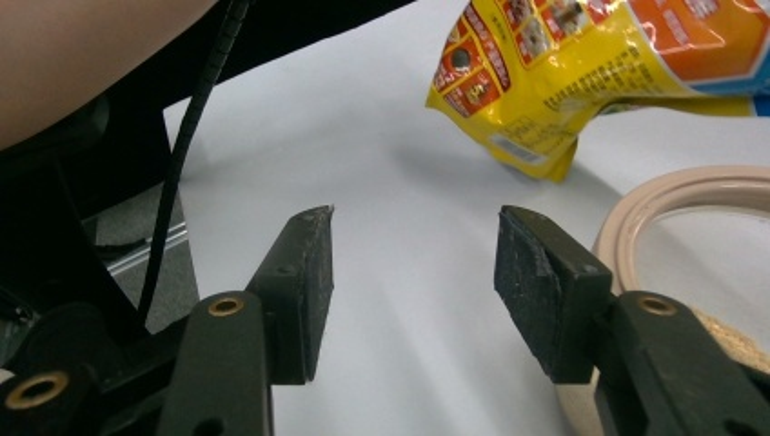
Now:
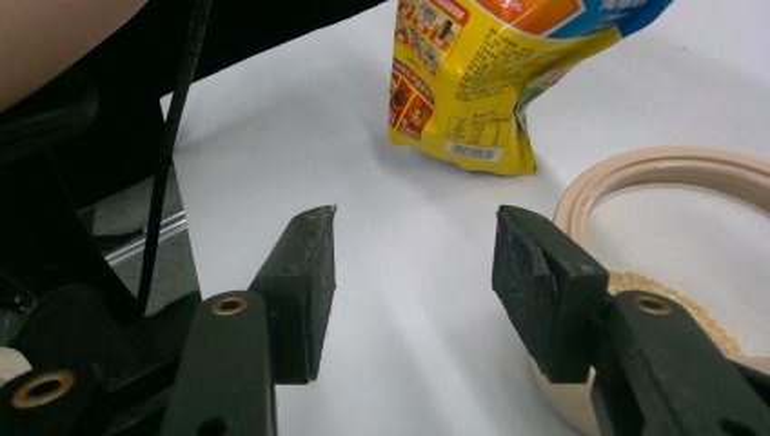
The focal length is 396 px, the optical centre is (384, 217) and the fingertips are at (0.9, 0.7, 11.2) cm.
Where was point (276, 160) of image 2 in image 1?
[284, 171]
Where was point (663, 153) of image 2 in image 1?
[729, 173]
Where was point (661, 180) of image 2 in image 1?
[725, 203]
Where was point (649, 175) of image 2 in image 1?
[711, 196]
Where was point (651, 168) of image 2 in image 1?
[713, 188]
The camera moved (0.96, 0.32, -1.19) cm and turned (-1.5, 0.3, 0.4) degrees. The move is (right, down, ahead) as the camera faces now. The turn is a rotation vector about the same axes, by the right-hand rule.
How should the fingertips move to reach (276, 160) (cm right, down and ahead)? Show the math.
In image 1: (284, 171)
Lens distortion: small
Corrected for the turn = (284, 171) rotated by (1.5, -0.3, -0.4) degrees = (281, 161)
Shift in x = 281 - 276 = 5 px, too small to triangulate
Depth ~ 30.9 cm
Right of the camera = (x - centre x) * depth / focal length = (276 - 384) * 30.9 / 396 = -8.4 cm
Down from the camera = (y - centre y) * depth / focal length = (160 - 217) * 30.9 / 396 = -4.4 cm
Offset = (right, down, depth) - fingertips = (-8.4, -4.4, 30.9) - (0.9, 0.7, 11.2) = (-9.3, -5.1, 19.7) cm
Would the fingertips close on that exact spot? no
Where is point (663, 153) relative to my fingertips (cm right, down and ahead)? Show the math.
In image 1: (729, 173)
Lens distortion: small
Corrected for the turn = (729, 173) rotated by (1.5, -0.3, -0.4) degrees = (726, 160)
Shift in x = 726 - 663 = 63 px
Pixels from centre = 726 - 384 = 342 px
Depth = (focal length * move right - pixels from centre * move ahead) / shift = (396 * 0.96 - 342 * (-1.19)) / 63 = (380.16 - (-406.98)) / 63 = 787.14 / 63 = 12.5 cm
Right of the camera = (x - centre x) * depth / focal length = (663 - 384) * 12.5 / 396 = 8.8 cm
Down from the camera = (y - centre y) * depth / focal length = (153 - 217) * 12.5 / 396 = -2.0 cm
Offset = (right, down, depth) - fingertips = (8.8, -2.0, 12.5) - (0.9, 0.7, 11.2) = (7.9, -2.7, 1.3) cm
Would the fingertips close on that exact spot? no
